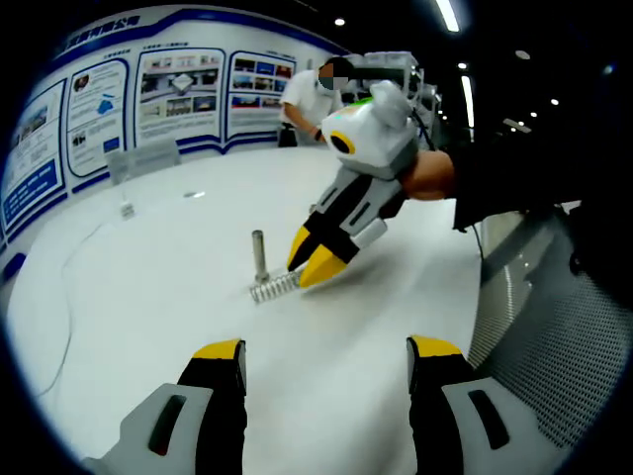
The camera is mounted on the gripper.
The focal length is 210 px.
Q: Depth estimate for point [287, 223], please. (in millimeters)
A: 349 mm
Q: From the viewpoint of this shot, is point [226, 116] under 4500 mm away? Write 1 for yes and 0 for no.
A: 1
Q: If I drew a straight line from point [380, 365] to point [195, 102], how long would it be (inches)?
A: 94.1 in
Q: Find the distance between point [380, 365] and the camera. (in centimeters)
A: 14.9 cm
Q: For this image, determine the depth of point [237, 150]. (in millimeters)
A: 2160 mm
